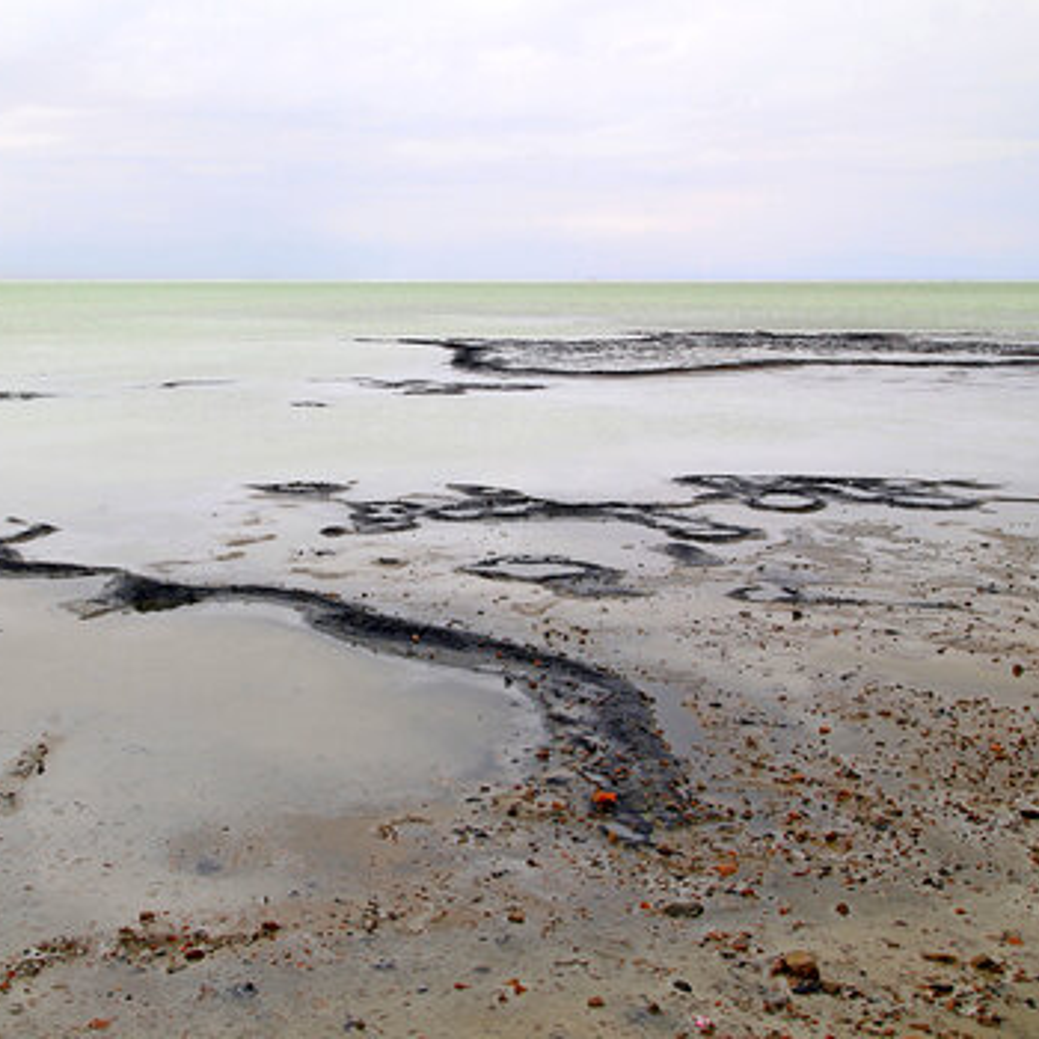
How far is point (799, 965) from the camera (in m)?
3.58
